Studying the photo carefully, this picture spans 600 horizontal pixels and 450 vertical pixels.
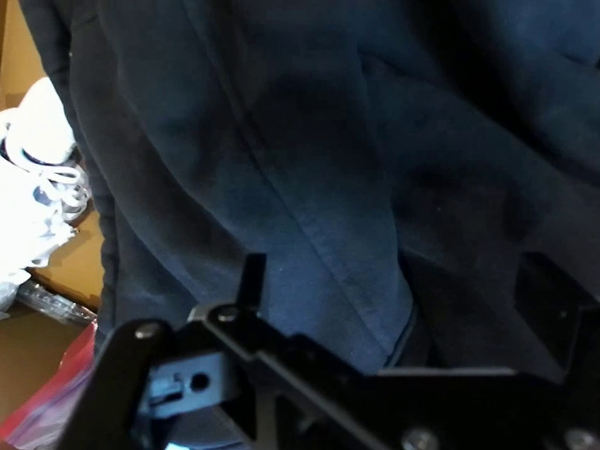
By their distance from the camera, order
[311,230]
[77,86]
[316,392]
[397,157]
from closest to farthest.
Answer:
[316,392], [311,230], [397,157], [77,86]

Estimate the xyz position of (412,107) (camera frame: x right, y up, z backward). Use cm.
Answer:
(4.9, 5.1, -19.9)

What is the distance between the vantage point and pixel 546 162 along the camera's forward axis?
192 mm

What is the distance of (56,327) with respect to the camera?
451mm

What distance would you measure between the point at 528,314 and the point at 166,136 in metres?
0.151

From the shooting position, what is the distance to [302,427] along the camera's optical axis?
0.089 meters

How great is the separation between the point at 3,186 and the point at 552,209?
34.7 centimetres

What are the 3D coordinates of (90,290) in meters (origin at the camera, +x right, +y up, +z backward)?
(-0.190, -0.060, -0.421)

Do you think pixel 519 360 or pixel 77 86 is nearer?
pixel 519 360

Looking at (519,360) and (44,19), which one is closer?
(519,360)

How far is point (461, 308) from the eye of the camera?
0.664ft

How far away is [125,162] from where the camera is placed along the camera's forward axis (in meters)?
0.235

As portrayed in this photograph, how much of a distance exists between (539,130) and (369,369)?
0.412 ft

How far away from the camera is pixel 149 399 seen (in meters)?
0.092

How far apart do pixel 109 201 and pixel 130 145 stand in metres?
0.071

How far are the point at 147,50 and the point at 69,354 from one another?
291 mm

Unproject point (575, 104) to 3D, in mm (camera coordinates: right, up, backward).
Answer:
(108, 48, -179)

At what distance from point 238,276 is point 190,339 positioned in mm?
80

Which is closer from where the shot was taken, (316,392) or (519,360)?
(316,392)

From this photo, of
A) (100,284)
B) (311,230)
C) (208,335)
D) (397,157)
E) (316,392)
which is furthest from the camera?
(100,284)

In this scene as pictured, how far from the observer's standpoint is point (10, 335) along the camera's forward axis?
0.432 meters

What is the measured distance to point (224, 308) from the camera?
11.8cm

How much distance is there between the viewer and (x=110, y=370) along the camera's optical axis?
0.095 meters
